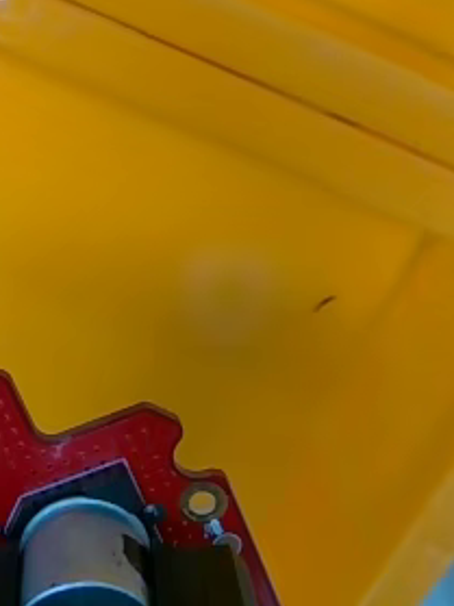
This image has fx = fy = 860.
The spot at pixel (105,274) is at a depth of 270 millimeters.
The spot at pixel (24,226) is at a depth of 258 millimeters.
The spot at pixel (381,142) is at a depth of 193 millimeters.
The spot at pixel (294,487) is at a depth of 307 millimeters.
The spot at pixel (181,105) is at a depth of 183 millimeters.
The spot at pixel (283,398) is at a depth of 300 millimeters.
